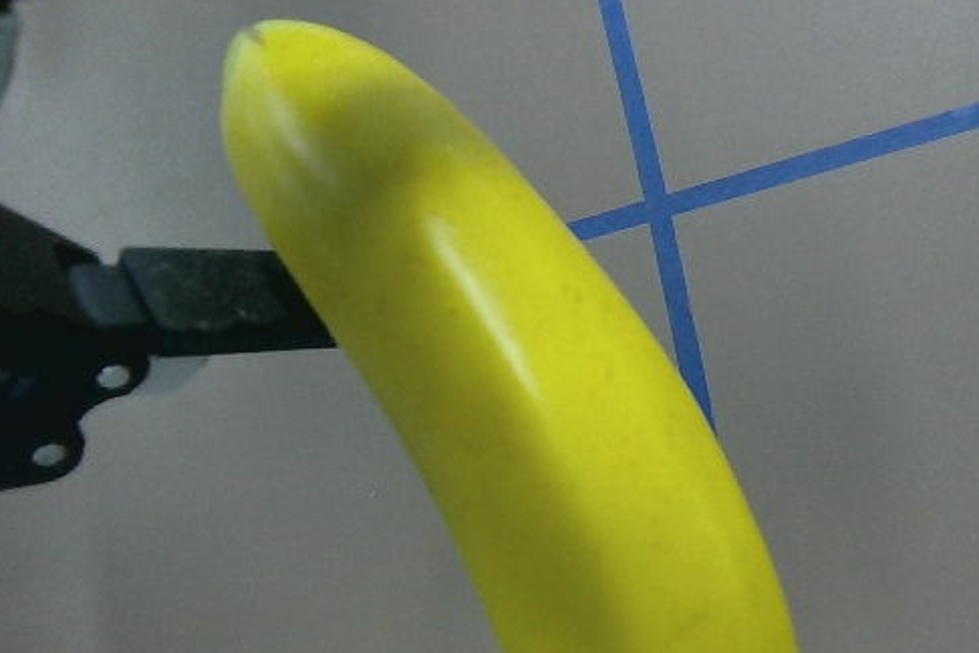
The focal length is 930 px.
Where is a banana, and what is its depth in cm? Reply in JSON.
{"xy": [563, 444], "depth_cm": 12.3}
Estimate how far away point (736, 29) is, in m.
0.403
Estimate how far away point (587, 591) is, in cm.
12.1
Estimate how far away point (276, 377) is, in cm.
44.4
